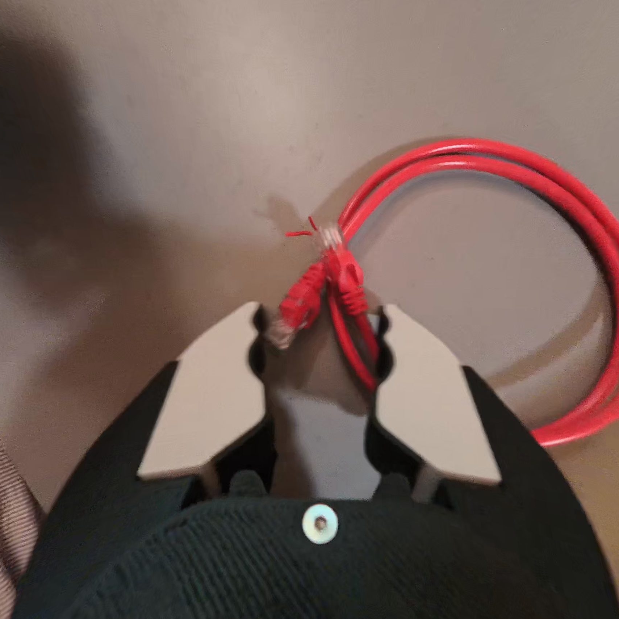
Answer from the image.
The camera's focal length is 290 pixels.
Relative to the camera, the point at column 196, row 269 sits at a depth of 154 mm.
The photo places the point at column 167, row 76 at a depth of 164 mm.
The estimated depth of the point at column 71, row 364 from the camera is 153 mm.
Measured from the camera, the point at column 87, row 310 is 155 mm away.
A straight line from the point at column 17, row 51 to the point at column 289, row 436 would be 249 mm long.
